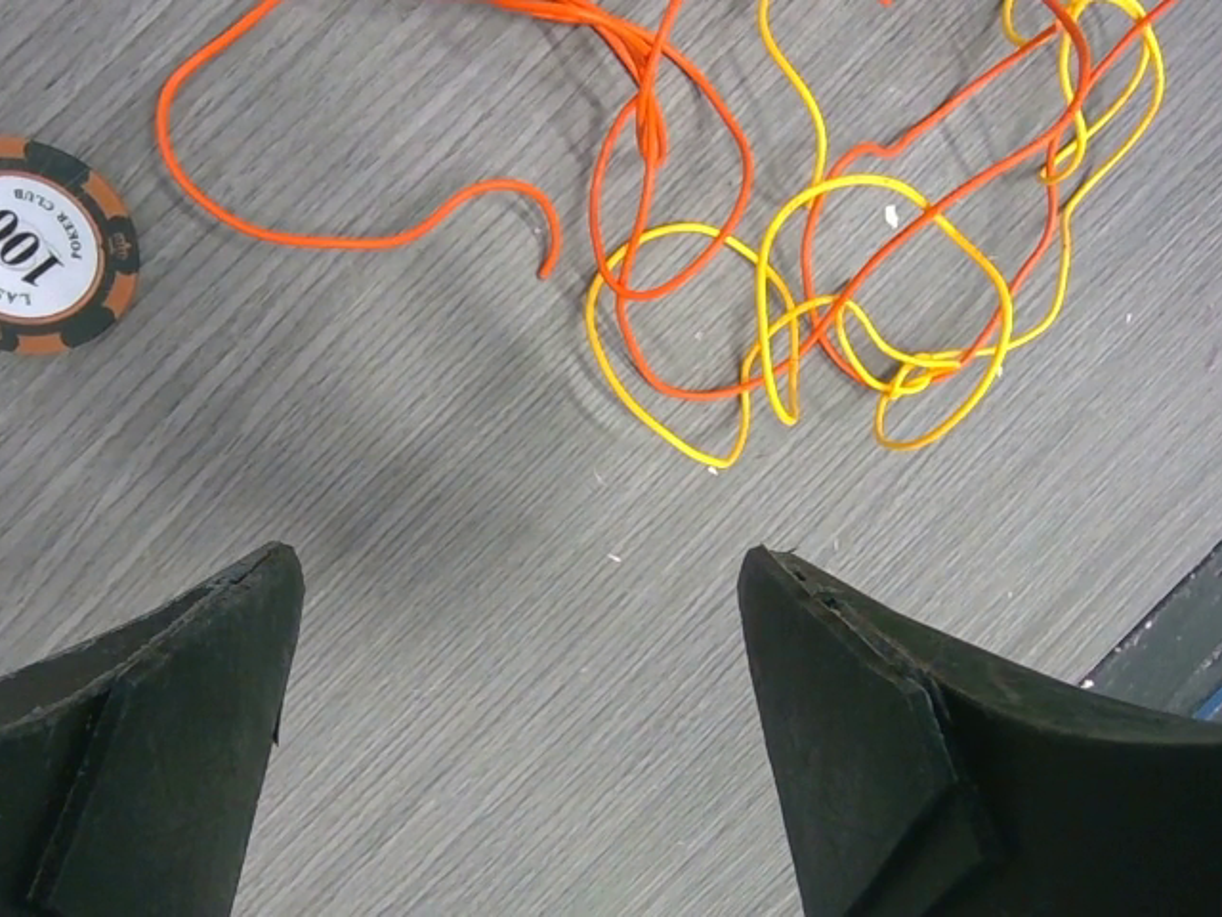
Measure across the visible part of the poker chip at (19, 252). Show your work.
Real size ≈ 4.0 cm
Endpoints: (19, 138), (19, 352)
Apparent size = 352 - 138 = 214 px
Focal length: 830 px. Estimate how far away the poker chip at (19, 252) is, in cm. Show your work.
Distance = focal length · real size / apparent size = 830 · 4.0 / 214 = 15.5 cm
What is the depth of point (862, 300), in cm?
21.9
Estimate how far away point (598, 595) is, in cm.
22.0
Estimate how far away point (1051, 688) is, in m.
0.082
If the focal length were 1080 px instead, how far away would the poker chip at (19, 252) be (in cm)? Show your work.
Distance = focal length · real size / apparent size = 1080 · 4.0 / 214 = 20.2 cm
